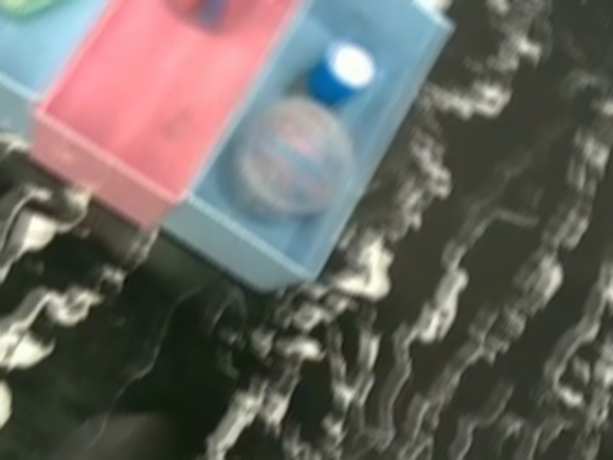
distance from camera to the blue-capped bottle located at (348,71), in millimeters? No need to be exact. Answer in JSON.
{"answer_mm": 461}

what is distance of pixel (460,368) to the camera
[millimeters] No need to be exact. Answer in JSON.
{"answer_mm": 525}

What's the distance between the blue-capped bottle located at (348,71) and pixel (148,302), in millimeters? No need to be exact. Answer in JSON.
{"answer_mm": 162}

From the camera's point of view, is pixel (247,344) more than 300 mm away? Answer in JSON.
{"answer": true}

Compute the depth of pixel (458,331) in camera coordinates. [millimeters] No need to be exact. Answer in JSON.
{"answer_mm": 529}

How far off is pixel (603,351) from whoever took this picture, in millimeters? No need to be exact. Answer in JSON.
{"answer_mm": 565}

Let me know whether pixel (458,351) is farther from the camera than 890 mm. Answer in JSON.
{"answer": false}

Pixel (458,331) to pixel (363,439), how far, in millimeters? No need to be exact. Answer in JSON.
{"answer_mm": 92}

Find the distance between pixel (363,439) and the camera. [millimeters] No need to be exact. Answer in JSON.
{"answer_mm": 494}

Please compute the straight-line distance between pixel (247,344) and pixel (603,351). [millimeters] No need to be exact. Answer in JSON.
{"answer_mm": 248}

